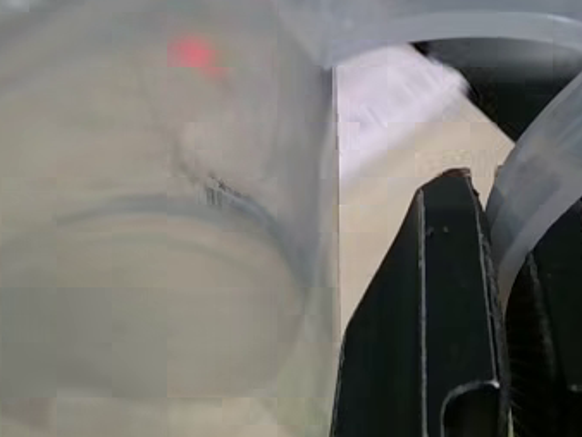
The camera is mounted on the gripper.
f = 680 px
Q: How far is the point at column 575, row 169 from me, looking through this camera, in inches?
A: The camera is 2.8 in from the point at column 575, row 169.
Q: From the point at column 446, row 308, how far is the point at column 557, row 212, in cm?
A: They're about 1.8 cm apart.
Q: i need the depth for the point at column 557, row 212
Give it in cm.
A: It's about 7.1 cm away.
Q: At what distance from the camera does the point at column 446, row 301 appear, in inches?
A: Approximately 2.5 in.
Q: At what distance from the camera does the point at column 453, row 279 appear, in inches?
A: Depth: 2.6 in.
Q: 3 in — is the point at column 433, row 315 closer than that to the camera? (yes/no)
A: Yes.
